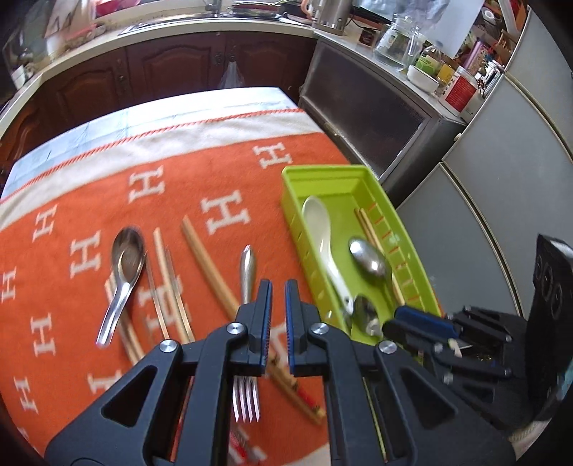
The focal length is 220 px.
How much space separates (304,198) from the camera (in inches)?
10.53

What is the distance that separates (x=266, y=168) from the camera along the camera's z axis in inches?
11.17

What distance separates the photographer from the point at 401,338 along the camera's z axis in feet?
0.42

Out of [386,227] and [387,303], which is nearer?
[387,303]

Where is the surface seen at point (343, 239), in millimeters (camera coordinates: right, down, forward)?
(73, 16, 249)

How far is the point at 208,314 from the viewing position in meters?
0.18

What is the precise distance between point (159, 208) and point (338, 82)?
784 mm

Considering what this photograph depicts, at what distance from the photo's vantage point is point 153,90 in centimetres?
61.0

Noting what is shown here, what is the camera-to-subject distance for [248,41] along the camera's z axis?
61.7cm

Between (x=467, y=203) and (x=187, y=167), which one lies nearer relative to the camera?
(x=187, y=167)

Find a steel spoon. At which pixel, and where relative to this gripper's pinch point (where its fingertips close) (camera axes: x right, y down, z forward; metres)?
(125,261), offset (-0.152, 0.001, 0.046)

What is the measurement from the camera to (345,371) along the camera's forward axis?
0.05m

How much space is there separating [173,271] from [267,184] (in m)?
0.15

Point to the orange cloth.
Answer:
(89,200)

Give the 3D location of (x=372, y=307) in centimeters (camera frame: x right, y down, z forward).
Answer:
(9.4, 8.4, 20.0)

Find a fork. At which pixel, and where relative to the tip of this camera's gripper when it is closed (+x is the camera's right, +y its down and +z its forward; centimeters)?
[247, 272], offset (-3.1, 1.0, 7.3)

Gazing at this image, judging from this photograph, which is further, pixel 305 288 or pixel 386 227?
pixel 386 227

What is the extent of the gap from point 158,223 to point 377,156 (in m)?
0.67

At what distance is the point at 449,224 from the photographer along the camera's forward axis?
488 mm

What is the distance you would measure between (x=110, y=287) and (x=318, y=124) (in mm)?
932
